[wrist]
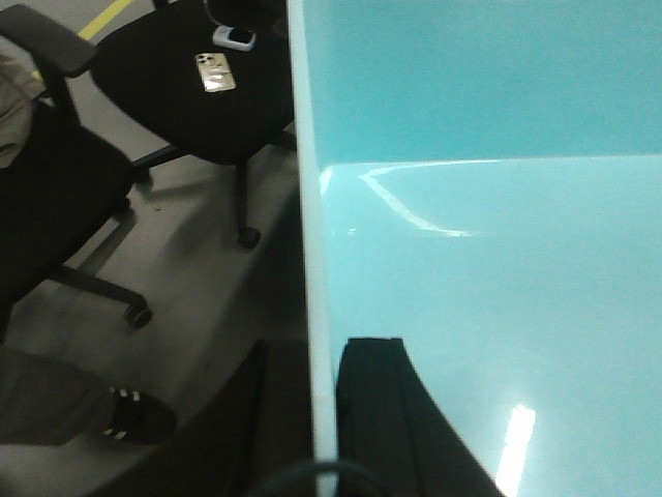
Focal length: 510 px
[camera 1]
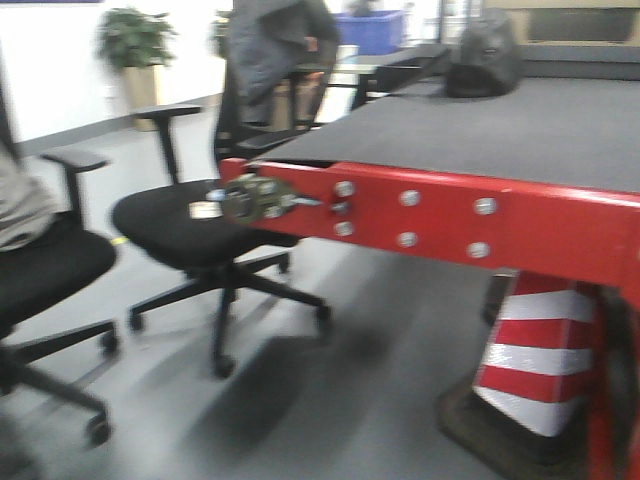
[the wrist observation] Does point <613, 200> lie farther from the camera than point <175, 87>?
no

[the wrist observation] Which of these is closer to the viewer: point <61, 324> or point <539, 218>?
point <539, 218>

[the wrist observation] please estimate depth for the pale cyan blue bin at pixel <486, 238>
The pale cyan blue bin at pixel <486, 238> sits about 21.8 centimeters away.

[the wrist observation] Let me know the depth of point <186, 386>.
About 119.8 centimeters from the camera.

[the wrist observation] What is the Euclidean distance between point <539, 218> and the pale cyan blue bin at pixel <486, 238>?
2.4 centimeters or so.

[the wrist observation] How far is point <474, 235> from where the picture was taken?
Roughly 22.0 centimeters from the viewpoint.

